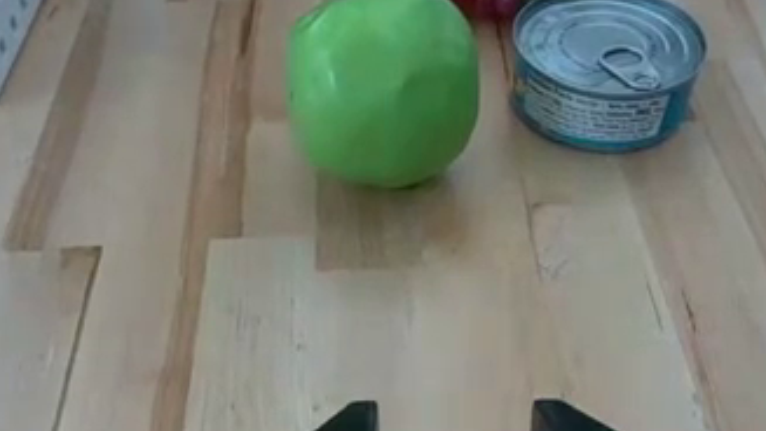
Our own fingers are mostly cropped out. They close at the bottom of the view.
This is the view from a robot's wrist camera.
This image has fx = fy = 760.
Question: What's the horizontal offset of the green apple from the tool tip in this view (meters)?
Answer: 0.015 meters to the left

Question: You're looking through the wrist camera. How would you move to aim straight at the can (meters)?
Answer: 0.087 meters to the right, then 0.045 meters up

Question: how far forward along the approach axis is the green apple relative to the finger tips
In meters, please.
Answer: 0.191 meters

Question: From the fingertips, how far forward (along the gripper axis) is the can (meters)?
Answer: 0.262 meters

